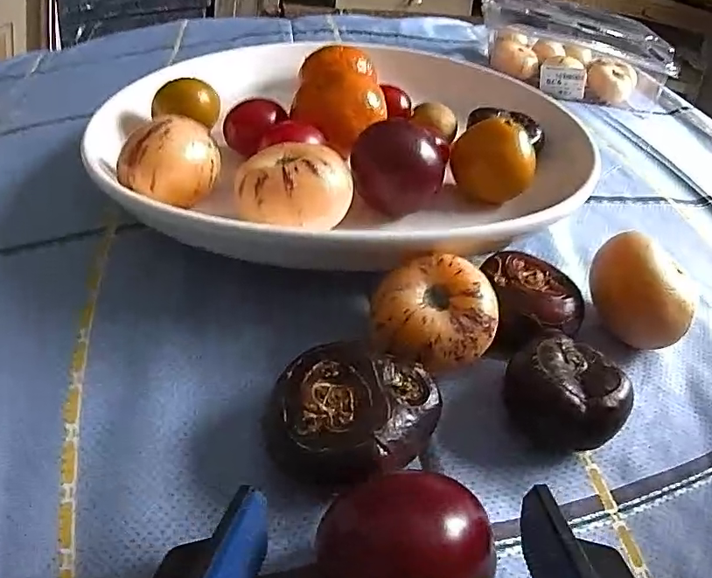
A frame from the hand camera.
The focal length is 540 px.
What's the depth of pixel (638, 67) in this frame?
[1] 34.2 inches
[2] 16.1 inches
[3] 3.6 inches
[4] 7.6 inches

2

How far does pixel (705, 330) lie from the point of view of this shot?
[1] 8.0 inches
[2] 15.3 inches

1

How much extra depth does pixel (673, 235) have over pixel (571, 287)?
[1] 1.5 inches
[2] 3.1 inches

2

